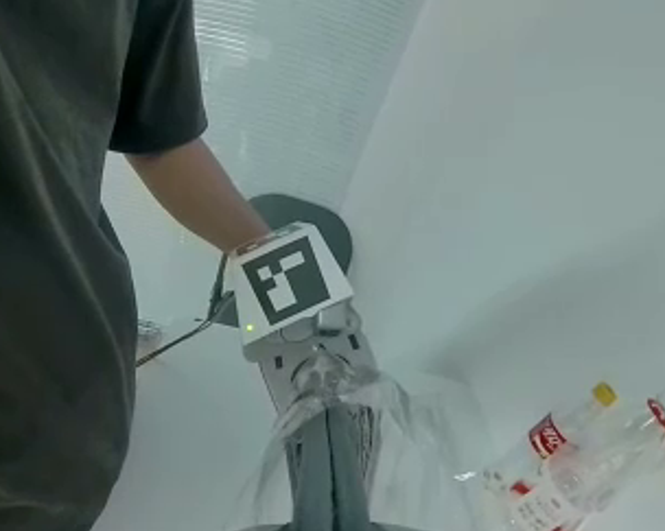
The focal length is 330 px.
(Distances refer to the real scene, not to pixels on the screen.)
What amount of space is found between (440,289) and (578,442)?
474 millimetres

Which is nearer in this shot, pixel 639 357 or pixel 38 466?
pixel 38 466

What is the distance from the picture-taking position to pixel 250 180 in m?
1.210

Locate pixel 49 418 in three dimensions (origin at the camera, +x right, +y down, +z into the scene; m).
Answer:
(-0.171, 0.079, 0.147)

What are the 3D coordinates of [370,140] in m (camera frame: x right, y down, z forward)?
(0.140, -0.471, 1.267)

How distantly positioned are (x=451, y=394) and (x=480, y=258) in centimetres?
28.1

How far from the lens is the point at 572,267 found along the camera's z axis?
0.448 metres

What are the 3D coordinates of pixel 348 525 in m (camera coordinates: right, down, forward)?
(0.005, 0.073, 0.075)

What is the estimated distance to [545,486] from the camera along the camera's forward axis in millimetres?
282

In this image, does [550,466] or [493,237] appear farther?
[493,237]

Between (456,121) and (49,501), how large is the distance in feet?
3.136

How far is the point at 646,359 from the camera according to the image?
0.949 feet

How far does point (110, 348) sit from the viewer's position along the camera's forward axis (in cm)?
20.7

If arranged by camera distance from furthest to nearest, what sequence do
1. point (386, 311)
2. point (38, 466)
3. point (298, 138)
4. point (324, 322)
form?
point (298, 138) > point (386, 311) > point (324, 322) > point (38, 466)

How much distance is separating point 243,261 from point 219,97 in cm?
109.0

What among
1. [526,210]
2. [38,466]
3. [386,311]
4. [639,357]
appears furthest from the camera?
[386,311]

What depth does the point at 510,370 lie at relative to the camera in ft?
1.652

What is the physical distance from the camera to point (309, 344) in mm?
266

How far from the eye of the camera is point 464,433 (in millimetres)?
497

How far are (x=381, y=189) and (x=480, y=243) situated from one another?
21.05 inches

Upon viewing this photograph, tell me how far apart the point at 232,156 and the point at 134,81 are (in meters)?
0.937

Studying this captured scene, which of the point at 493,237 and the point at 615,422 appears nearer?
the point at 615,422

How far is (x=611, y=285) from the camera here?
372 millimetres
